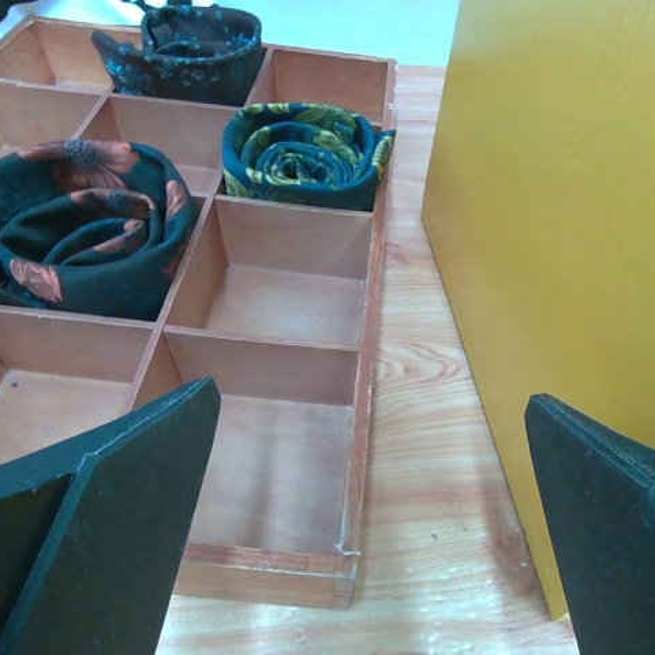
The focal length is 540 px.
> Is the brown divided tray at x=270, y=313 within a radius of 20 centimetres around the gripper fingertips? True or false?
true
